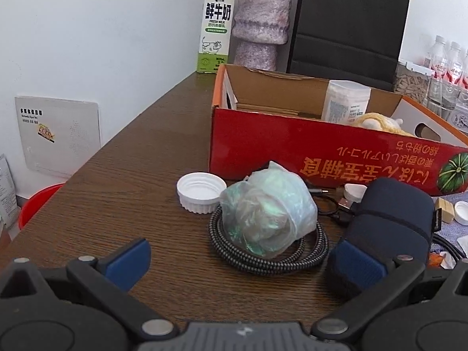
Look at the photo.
**Question:** Can you estimate how wide the shiny plastic bag at (269, 210) actually is?
**Answer:** The shiny plastic bag at (269, 210): about 2.5 inches.

**Question:** Which object, the vase at (262, 12) or the cardboard box at (291, 133), has more distance to the camera?
**Answer:** The vase is deeper.

**Question:** What's the camera depth reading for the black paper bag at (351, 16)?
**Answer:** Around 23.6 inches.

**Question:** What is the depth value of the shiny plastic bag at (269, 210)?
**Answer:** 7.3 inches from the camera.

